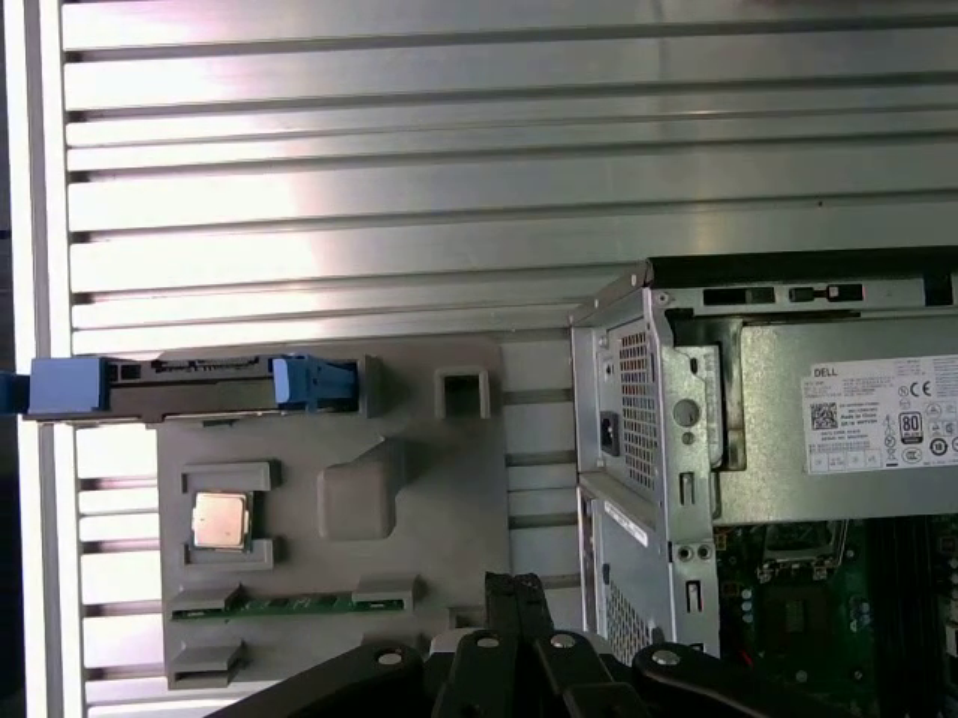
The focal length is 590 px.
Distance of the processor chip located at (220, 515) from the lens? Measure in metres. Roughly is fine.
approx. 0.35 metres
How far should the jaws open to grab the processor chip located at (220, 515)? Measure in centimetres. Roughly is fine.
approx. 3 centimetres
